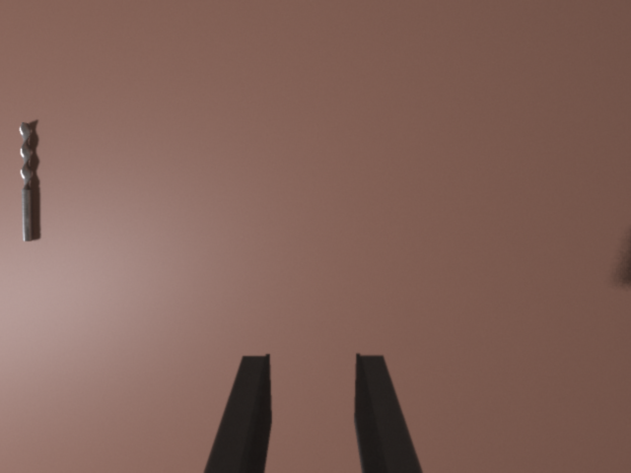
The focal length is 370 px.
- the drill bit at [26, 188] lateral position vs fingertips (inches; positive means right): -5.5
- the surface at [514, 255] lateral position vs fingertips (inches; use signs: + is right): +2.9
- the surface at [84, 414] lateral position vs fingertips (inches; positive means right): -4.6
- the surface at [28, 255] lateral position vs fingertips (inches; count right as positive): -5.7
